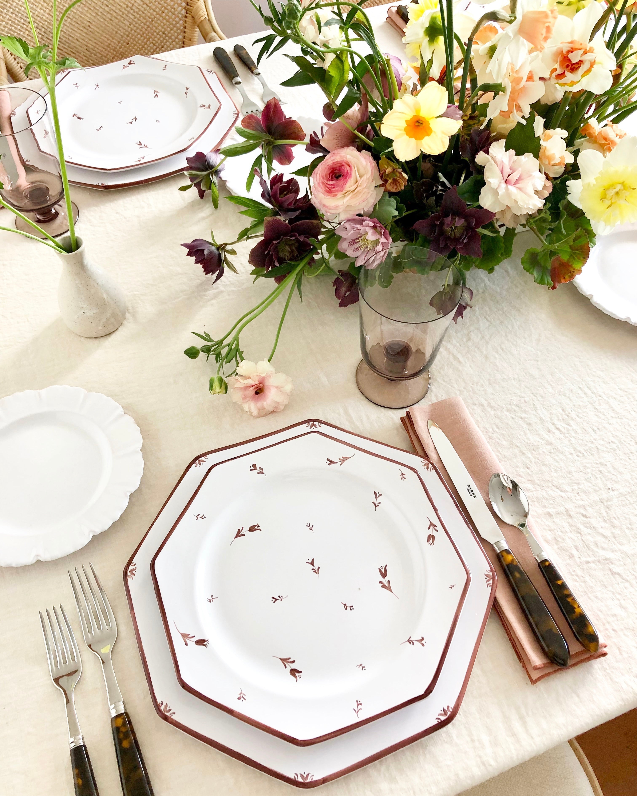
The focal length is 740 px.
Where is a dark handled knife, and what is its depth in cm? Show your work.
Location: (503, 552)
Opposite edges: (429, 420), (565, 664)
Span in pixels = sqrt((565 - 429)^2 + (664 - 420)^2) = 279 px
Real span ≈ 20.4 cm
Depth = focal length * real span / span in pixels = 740 * 20.4 / 279 = 54.1 cm
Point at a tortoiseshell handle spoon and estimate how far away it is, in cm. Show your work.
Location: (559, 587)
Opposite edges: (494, 474), (596, 651)
Span in pixels = sqrt((596 - 494)^2 + (651 - 474)^2) = 204 px
Real span ≈ 15.1 cm
Depth = focal length * real span / span in pixels = 740 * 15.1 / 204 = 54.8 cm
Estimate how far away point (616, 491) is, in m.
0.596
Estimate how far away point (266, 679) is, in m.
0.505
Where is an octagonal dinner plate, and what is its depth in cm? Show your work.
Location: (309, 588)
Opposite edges: (163, 617), (459, 557)
Span in pixels = sqrt((459 - 163)^2 + (617 - 557)^2) = 302 px
Real span ≈ 21.8 cm
Depth = focal length * real span / span in pixels = 740 * 21.8 / 302 = 53.4 cm
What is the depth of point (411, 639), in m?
0.510
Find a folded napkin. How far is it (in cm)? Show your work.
Location: (513, 536)
Opposite edges: (437, 403), (559, 670)
Span in pixels = sqrt((559 - 437)^2 + (670 - 403)^2) = 294 px
Real span ≈ 23.4 cm
Depth = focal length * real span / span in pixels = 740 * 23.4 / 294 = 58.9 cm
